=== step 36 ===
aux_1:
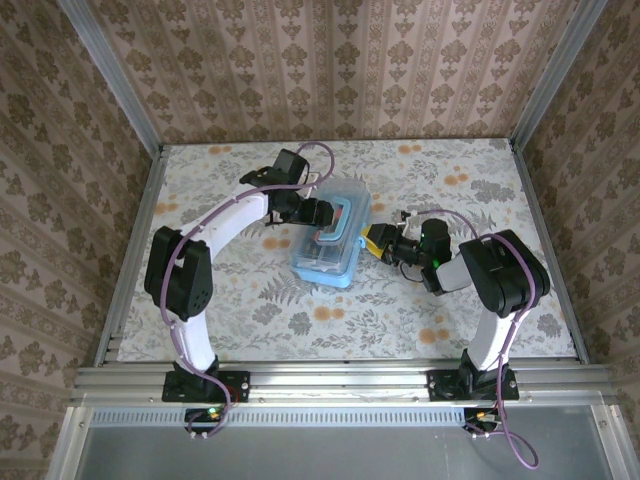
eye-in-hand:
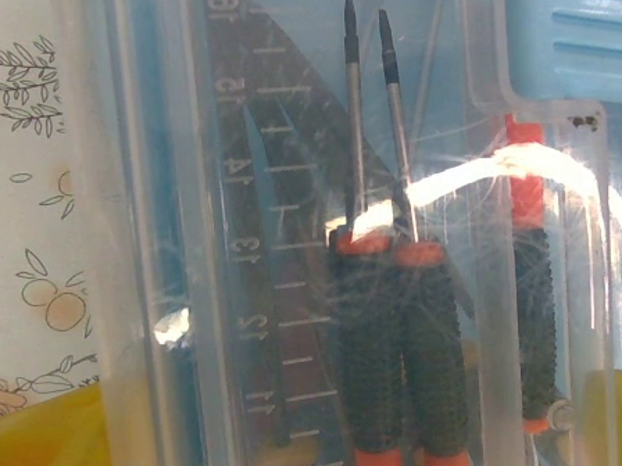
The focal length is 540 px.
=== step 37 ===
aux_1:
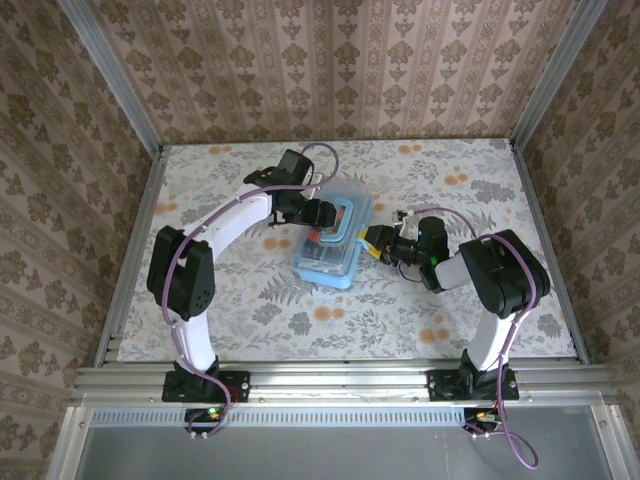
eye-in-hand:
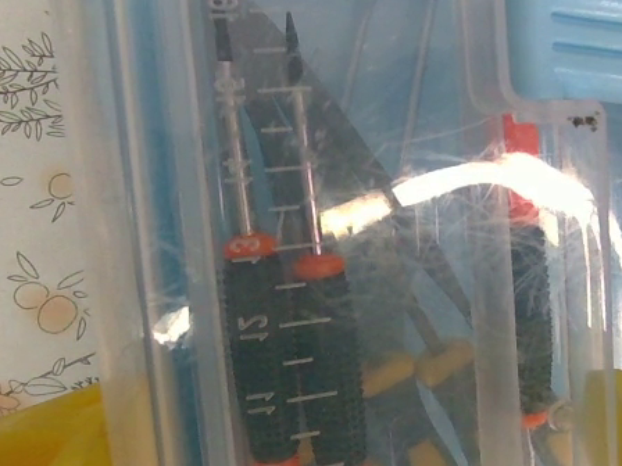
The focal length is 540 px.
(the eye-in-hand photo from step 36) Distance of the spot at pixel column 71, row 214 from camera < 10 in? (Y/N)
Y
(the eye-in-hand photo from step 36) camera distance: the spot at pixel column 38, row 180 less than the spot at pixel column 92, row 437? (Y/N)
N
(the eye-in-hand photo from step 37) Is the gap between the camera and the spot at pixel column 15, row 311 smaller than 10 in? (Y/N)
Y
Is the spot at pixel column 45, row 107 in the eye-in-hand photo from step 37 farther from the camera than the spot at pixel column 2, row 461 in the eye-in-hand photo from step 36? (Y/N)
Y
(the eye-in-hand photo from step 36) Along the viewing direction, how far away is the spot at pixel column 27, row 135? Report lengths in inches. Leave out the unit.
7.1
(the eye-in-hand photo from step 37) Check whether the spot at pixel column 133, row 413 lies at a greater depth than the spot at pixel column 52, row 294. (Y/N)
N
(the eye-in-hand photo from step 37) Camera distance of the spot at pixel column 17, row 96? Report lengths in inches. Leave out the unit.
7.0
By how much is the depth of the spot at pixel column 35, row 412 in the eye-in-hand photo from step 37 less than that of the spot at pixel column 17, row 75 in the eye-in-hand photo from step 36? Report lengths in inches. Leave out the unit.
3.6
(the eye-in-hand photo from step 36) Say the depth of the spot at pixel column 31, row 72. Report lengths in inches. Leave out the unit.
7.0
